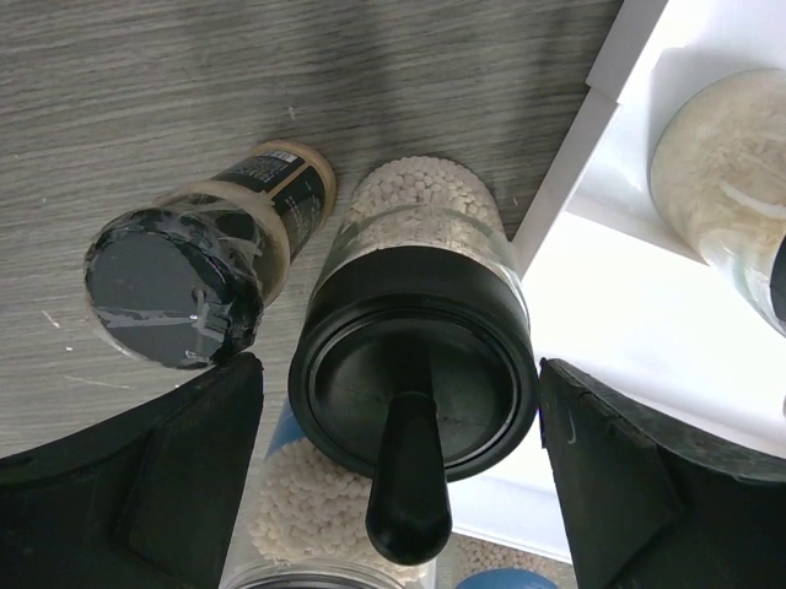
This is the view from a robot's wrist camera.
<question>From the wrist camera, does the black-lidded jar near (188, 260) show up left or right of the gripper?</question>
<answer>left</answer>
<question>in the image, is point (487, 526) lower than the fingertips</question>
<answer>yes</answer>
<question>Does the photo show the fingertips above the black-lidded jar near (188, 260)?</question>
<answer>no</answer>
